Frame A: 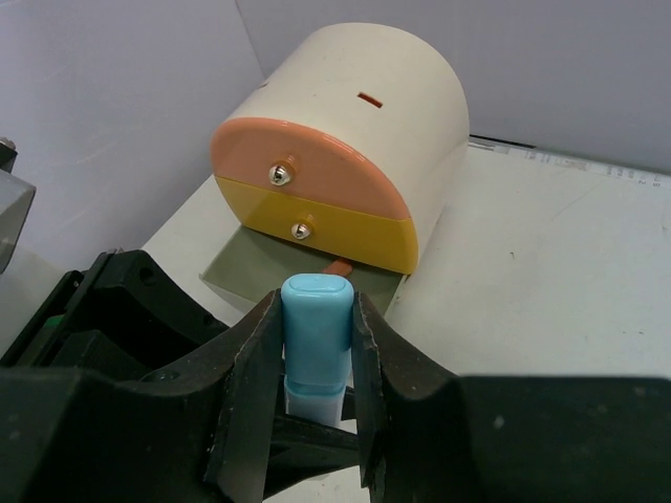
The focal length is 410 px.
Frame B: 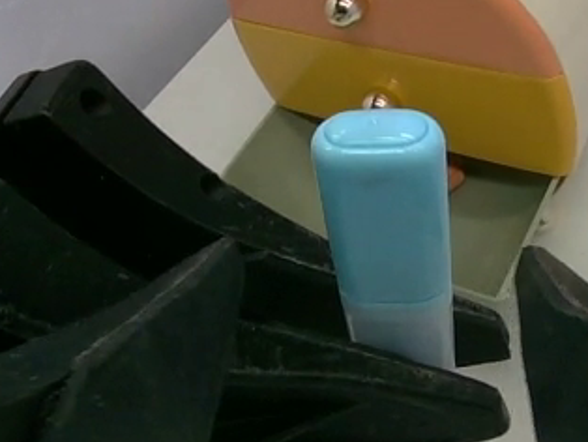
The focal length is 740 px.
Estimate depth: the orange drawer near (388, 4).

14.7 inches

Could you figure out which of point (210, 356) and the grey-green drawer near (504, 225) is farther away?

the grey-green drawer near (504, 225)

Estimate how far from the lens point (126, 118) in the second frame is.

6.7 inches

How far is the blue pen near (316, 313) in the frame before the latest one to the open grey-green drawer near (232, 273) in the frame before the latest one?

14.6 inches

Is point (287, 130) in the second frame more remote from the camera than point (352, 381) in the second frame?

yes

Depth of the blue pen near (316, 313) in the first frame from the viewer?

5.2 inches

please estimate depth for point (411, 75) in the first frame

14.8 inches

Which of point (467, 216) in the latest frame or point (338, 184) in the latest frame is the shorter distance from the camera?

point (338, 184) in the latest frame

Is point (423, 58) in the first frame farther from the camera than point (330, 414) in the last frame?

yes

